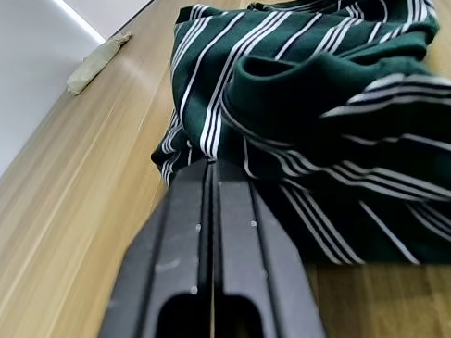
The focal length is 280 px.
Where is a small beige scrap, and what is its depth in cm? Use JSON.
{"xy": [98, 59], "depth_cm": 72.9}
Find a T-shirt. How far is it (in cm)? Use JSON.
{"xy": [323, 106], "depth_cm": 7.0}
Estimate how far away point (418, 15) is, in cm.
15.4
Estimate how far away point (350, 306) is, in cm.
11.2
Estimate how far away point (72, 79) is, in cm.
73.5
